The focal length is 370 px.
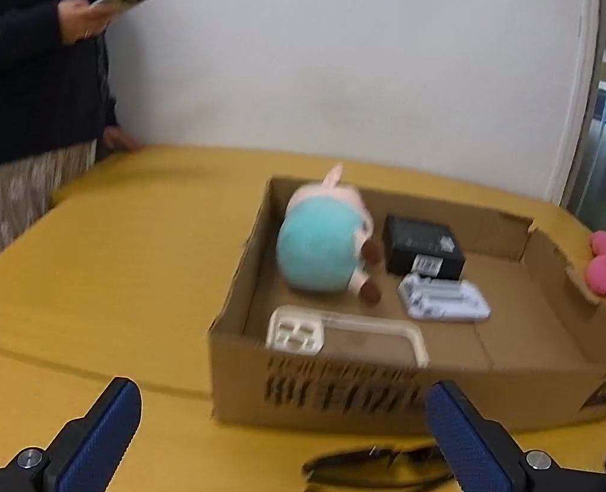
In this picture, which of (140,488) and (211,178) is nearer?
(140,488)

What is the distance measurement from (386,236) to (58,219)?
520 mm

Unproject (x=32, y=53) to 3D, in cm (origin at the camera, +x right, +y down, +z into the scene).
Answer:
(-45.8, -35.0, 44.0)

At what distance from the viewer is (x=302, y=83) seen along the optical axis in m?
0.89

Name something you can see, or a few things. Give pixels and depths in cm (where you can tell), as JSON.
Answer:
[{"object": "shallow cardboard box", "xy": [349, 393], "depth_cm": 23.2}, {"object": "black box", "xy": [423, 238], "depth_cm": 47.0}, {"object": "teal-and-pink plush pig", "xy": [325, 241], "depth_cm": 36.0}, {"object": "pale blue phone stand", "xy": [444, 298], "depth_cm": 40.5}, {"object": "clear phone case", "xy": [349, 337]}]

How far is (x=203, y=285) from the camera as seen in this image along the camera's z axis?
40.7 centimetres

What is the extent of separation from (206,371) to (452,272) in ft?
1.07

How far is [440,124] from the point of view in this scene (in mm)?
945

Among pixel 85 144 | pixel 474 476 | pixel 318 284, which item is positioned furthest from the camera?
pixel 85 144

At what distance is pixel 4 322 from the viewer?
0.30m

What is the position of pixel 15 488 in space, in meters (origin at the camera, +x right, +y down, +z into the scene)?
(-0.060, 0.050, 0.046)

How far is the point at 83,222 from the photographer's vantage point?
508mm

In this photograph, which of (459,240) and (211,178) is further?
(211,178)

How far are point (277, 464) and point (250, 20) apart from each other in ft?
3.09

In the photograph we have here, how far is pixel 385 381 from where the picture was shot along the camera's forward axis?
0.734 ft

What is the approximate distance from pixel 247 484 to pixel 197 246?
0.34 metres

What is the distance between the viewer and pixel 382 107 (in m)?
0.92

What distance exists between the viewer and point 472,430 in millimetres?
80
